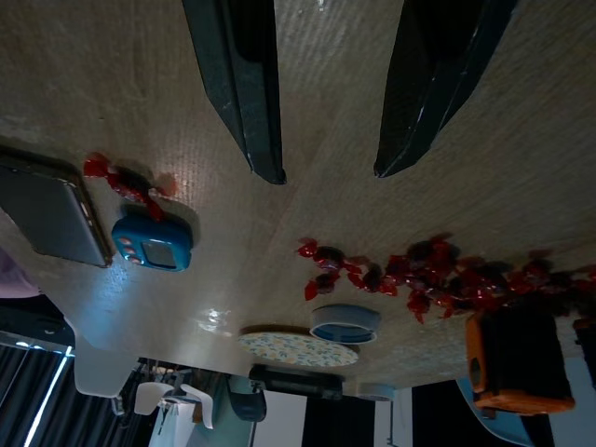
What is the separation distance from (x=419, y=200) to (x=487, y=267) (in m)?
0.10

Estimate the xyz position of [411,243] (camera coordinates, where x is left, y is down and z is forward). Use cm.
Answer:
(-8.3, 1.0, 27.3)

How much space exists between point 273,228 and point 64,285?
13.85 inches

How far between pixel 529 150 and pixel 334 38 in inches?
4.36

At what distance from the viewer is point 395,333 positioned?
0.47 m

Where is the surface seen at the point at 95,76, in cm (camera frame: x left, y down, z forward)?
(9.6, -7.3, 18.0)

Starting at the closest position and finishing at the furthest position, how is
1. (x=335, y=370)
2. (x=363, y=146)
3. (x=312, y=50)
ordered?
(x=312, y=50) → (x=363, y=146) → (x=335, y=370)

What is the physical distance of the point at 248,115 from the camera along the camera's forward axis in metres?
0.07

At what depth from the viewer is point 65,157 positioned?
0.795 ft

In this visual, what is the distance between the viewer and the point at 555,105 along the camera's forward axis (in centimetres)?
15.9

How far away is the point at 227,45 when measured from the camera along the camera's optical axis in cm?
6.2

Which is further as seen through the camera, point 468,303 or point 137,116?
point 468,303

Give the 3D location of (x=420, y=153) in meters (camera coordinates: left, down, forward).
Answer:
(-0.028, -0.017, 0.086)

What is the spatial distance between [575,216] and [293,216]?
0.17 meters

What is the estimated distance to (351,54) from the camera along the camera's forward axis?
151mm

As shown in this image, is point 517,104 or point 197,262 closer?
point 517,104

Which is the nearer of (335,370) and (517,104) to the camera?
(517,104)

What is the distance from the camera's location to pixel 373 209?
24.3 cm

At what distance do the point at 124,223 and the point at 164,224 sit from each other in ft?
0.10

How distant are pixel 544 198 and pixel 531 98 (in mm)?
79

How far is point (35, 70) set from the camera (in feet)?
0.60

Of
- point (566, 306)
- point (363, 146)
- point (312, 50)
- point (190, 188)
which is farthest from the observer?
point (566, 306)

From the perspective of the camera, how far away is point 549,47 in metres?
0.14
